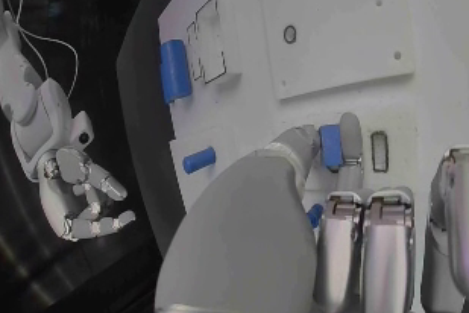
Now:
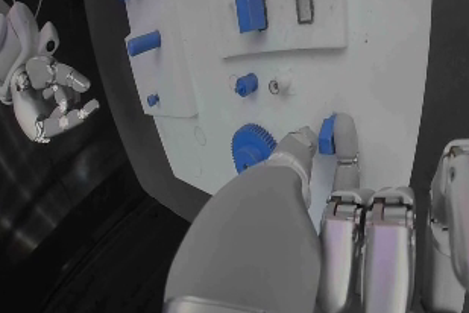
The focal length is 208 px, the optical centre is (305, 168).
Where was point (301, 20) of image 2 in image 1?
[376, 168]
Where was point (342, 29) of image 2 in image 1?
[414, 179]
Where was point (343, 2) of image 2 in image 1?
[415, 155]
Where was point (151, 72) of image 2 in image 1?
[201, 184]
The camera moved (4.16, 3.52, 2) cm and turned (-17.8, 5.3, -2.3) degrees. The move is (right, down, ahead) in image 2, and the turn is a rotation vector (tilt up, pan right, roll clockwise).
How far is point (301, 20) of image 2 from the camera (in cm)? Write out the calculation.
Same point in image 1: (376, 168)
Lens distortion: too large to triangulate
Depth by eye ≈ 12.3 cm
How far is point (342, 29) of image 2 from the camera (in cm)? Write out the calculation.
Same point in image 1: (414, 179)
Lens distortion: too large to triangulate
Depth by eye ≈ 11.5 cm
